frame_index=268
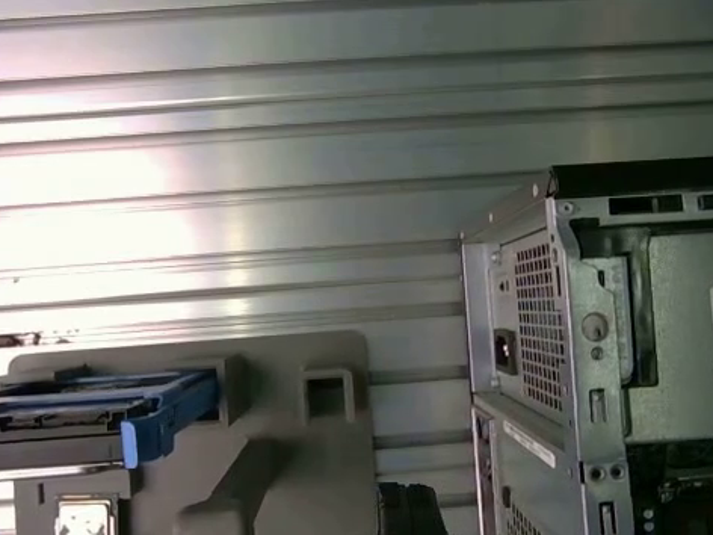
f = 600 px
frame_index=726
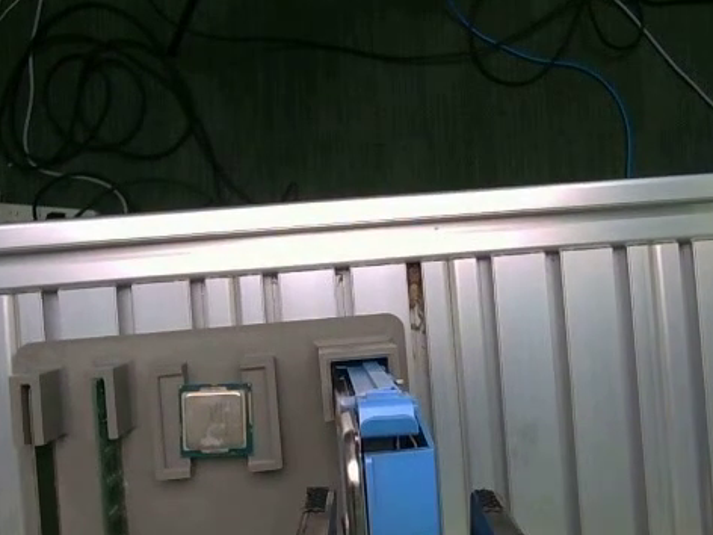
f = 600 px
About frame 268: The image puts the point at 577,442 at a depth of 20.0 cm.
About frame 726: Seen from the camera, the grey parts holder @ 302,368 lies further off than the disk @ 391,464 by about 14.9 cm.
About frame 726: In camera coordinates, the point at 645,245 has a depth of 34.3 cm.
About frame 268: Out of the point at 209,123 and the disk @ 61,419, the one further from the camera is the point at 209,123.
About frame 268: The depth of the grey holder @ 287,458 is 36.2 cm.
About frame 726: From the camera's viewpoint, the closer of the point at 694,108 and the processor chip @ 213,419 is the processor chip @ 213,419.
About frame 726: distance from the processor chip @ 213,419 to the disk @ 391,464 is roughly 15.9 cm
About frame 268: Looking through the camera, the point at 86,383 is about 32.7 cm away.
